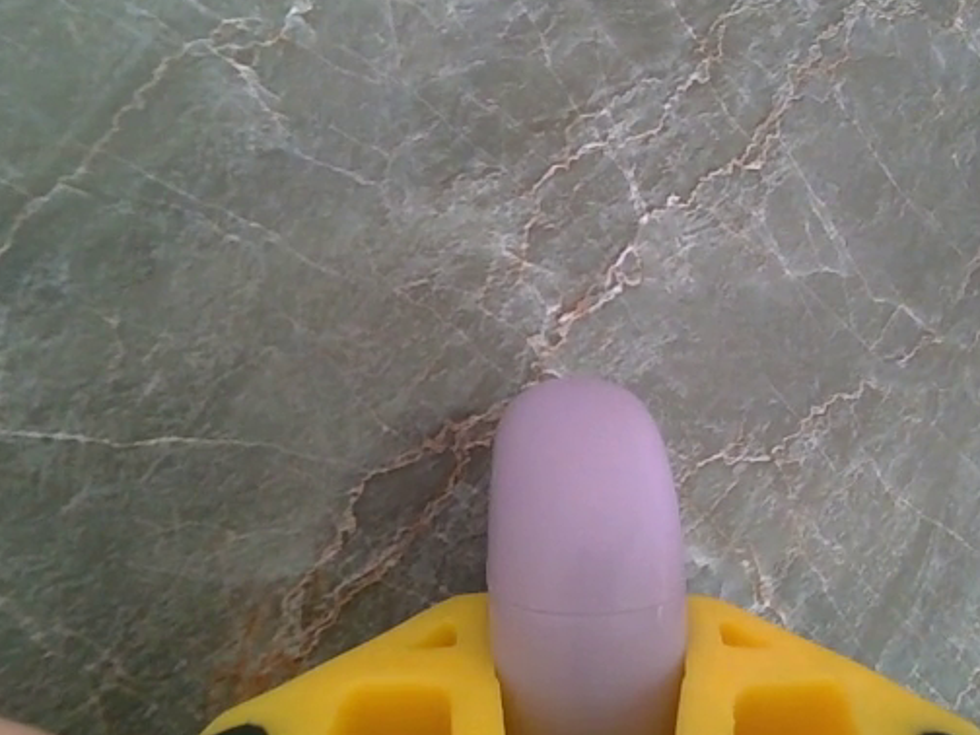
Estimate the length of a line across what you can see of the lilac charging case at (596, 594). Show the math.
True size: about 1.9 cm
Edge pixels: (488, 602), (686, 588)
Size in pixels = sqrt((686 - 488)^2 + (602 - 588)^2) = 198 px
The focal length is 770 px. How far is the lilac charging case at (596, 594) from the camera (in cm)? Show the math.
Depth = focal length * true size / size in pixels = 770 * 1.9 / 198 = 7.4 cm
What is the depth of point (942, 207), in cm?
17.6
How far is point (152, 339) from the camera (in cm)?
9.5
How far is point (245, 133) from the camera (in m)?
0.104
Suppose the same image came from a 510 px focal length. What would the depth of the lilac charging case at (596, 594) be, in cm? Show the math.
Depth = focal length * true size / size in pixels = 510 * 1.9 / 198 = 4.9 cm
